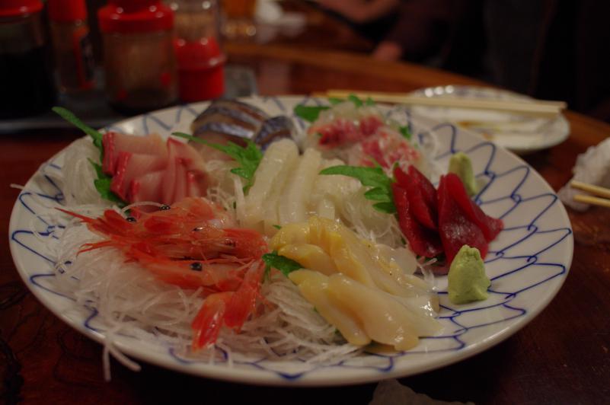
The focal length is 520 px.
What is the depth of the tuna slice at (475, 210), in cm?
31.4
